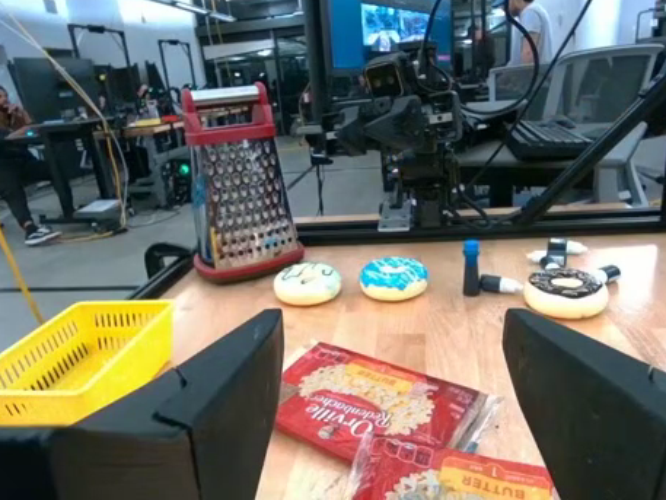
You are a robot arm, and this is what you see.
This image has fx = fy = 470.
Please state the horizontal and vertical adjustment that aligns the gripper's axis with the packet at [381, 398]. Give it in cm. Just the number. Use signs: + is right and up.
(1.3, -18.0)
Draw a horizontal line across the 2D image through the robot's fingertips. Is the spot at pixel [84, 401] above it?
no
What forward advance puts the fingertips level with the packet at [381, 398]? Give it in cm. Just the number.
20.2
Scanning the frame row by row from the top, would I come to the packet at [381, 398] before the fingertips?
no
